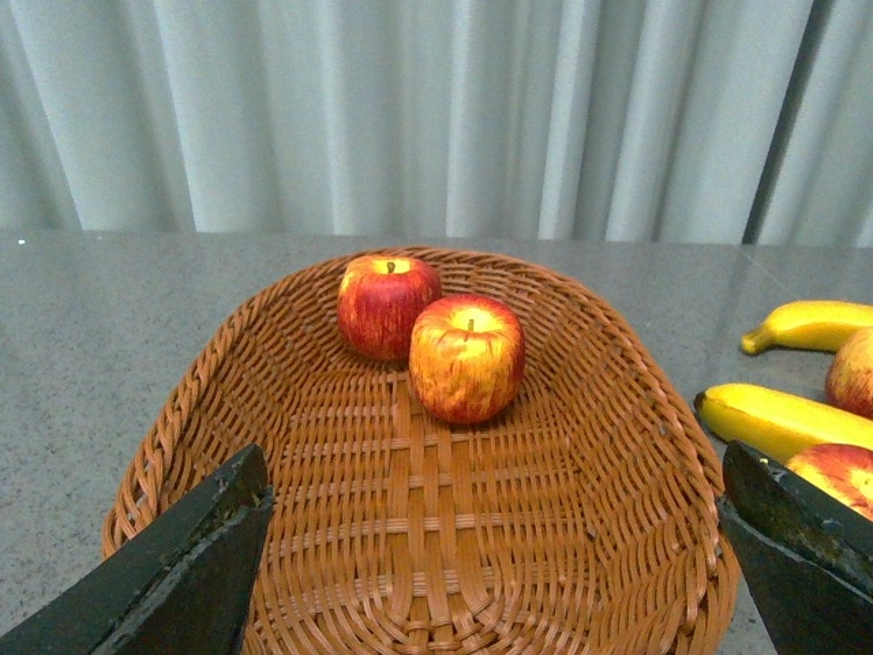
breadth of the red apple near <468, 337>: 6.4 centimetres
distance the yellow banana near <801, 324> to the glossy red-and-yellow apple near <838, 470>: 22.2 centimetres
